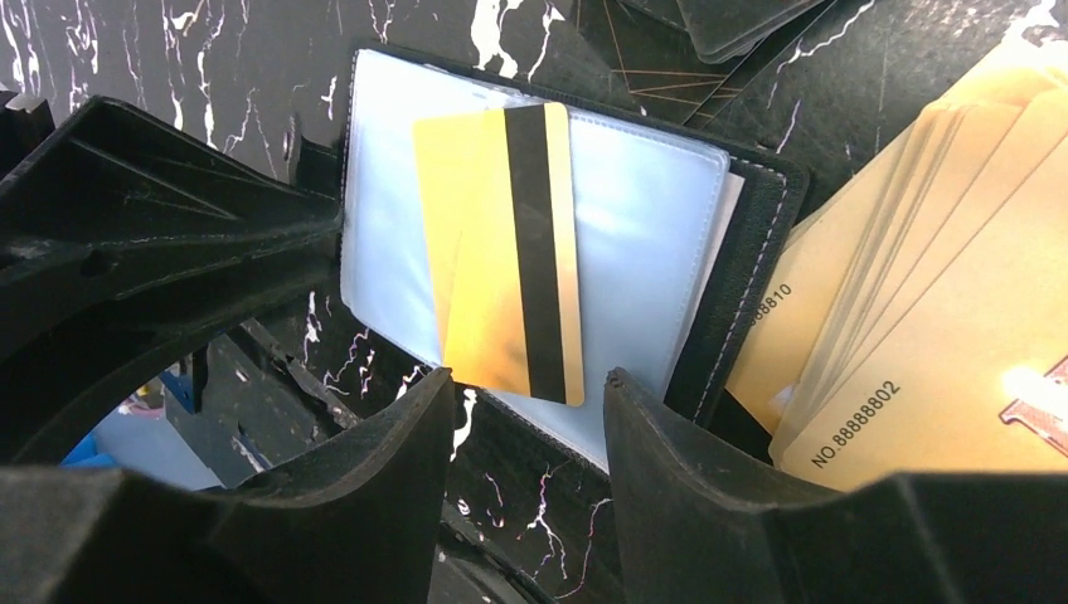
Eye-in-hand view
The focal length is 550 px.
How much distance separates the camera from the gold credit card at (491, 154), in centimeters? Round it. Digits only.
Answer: 15
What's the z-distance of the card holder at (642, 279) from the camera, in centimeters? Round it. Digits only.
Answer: 14
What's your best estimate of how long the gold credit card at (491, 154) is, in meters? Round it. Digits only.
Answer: 0.08
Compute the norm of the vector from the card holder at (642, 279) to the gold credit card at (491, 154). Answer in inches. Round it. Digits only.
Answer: 2
